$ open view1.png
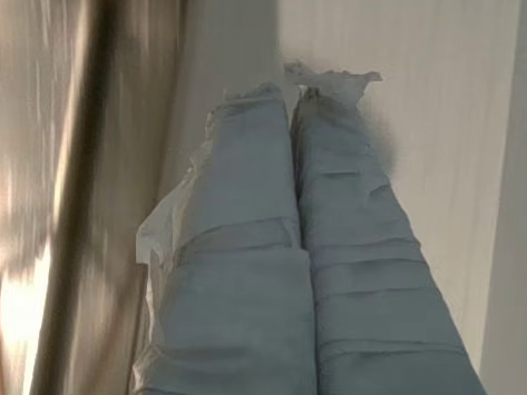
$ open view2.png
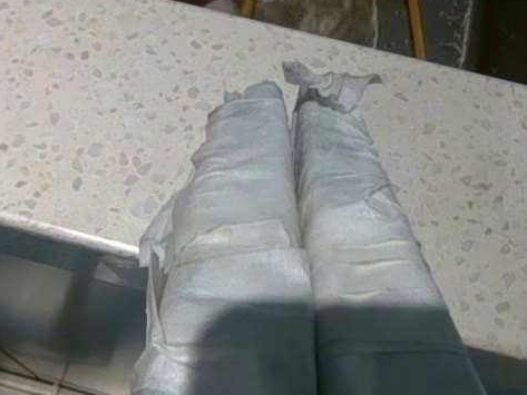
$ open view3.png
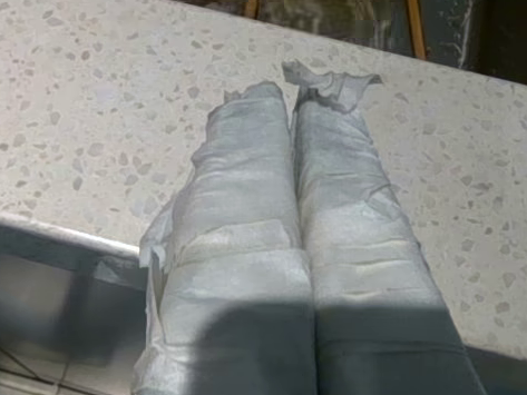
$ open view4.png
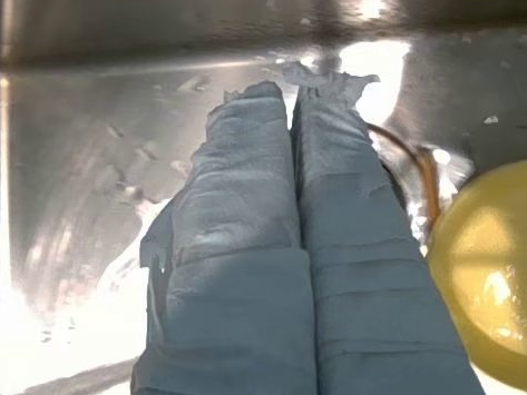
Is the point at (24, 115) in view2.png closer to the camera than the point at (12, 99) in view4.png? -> Yes.
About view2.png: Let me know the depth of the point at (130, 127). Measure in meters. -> Roughly 0.241 meters.
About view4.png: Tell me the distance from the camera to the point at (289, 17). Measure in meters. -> Roughly 0.393 meters.
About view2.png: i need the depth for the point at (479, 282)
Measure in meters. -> Roughly 0.225 meters.
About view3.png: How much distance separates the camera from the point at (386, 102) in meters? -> Roughly 0.248 meters.
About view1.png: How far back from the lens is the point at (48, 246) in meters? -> Roughly 0.476 meters.
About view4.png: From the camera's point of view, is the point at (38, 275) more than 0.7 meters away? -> No.
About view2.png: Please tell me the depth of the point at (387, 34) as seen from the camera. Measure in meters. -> Roughly 0.524 meters.
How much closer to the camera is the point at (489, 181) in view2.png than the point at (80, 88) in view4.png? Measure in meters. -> 0.234 meters.
